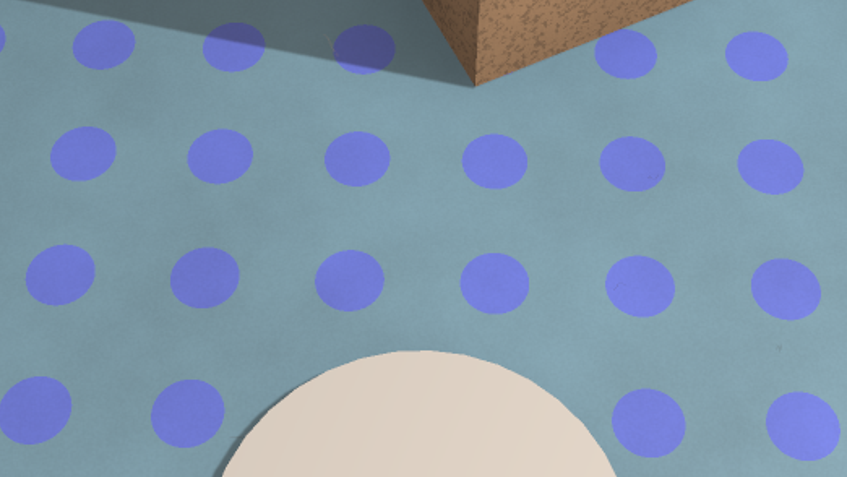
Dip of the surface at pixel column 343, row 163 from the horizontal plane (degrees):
0
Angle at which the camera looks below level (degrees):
60
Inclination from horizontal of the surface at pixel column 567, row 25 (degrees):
90
